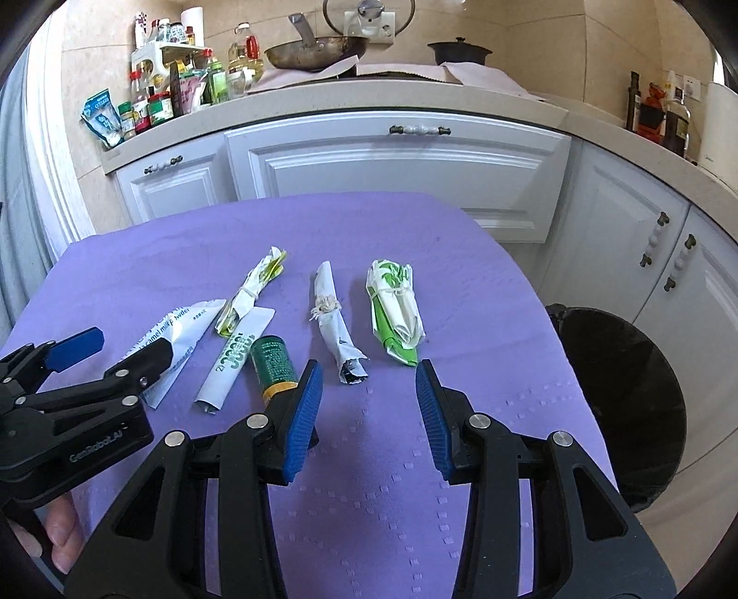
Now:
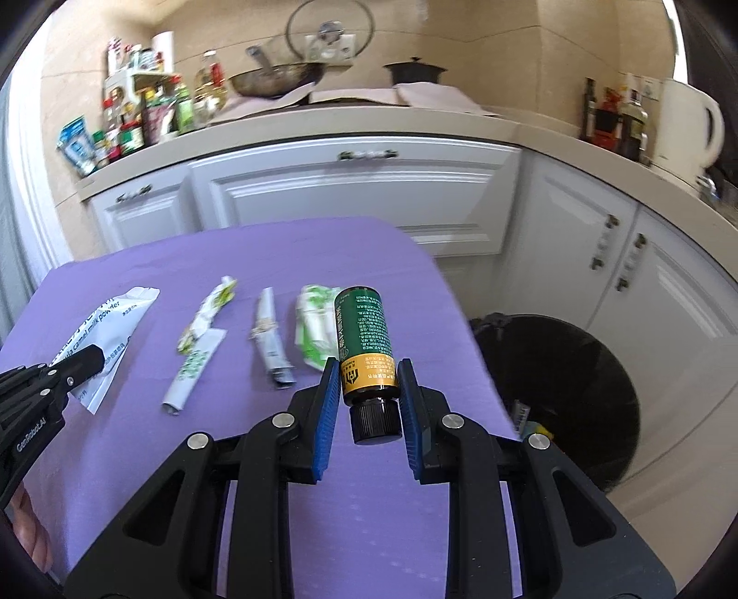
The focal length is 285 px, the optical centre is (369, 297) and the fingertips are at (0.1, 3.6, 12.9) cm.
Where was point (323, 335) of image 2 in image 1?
[405, 320]
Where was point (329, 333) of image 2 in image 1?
[412, 317]
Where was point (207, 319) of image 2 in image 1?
[252, 296]
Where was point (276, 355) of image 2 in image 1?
[345, 342]
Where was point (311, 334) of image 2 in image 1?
[391, 317]
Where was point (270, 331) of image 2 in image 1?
[335, 311]
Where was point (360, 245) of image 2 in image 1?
[422, 222]
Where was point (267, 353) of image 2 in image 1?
[337, 339]
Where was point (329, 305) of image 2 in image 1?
[405, 284]
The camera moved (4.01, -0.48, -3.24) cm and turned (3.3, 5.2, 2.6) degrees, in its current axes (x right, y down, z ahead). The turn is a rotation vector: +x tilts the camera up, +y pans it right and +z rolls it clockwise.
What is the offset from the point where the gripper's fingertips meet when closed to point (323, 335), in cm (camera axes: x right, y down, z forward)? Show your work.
Same point in image 1: (405, 320)
Lens distortion: small
Without the rotation = (405, 320) rotated by (-3.3, -5.2, -2.6) degrees = (380, 335)
Disparity in x = 380 − 323 = 57 px
Pixels from centre = 380 − 369 = 11 px
Depth = (focal length × move right − pixels from centre × move ahead) / disparity = (285 × 4.01 − 11 × (-3.24)) / 57 = (1142.85 − (-35.64)) / 57 = 1178.49 / 57 = 20.7 cm
Right of the camera = (x − centre x) × depth / focal length = (323 − 369) × 20.7 / 285 = -3.3 cm
Down from the camera = (y − centre y) × depth / focal length = (335 − 297) × 20.7 / 285 = 2.8 cm
Offset = (right, down, depth) − fingertips = (-3.3, 2.8, 20.7) − (0.1, 3.6, 12.9) = (-3.4, -0.8, 7.8) cm
Between the fingers? no
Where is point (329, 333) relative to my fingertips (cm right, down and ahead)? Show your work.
Same point in image 1: (412, 317)
Lens distortion: small
Without the rotation = (412, 317) rotated by (-3.3, -5.2, -2.6) degrees = (387, 332)
Disparity in x = 387 − 329 = 58 px
Pixels from centre = 387 − 369 = 18 px
Depth = (focal length × move right − pixels from centre × move ahead) / disparity = (285 × 4.01 − 18 × (-3.24)) / 58 = (1142.85 − (-58.32)) / 58 = 1201.17 / 58 = 20.7 cm
Right of the camera = (x − centre x) × depth / focal length = (329 − 369) × 20.7 / 285 = -2.9 cm
Down from the camera = (y − centre y) × depth / focal length = (333 − 297) × 20.7 / 285 = 2.6 cm
Offset = (right, down, depth) − fingertips = (-2.9, 2.6, 20.7) − (0.1, 3.6, 12.9) = (-3.0, -1.0, 7.8) cm
Between the fingers? no
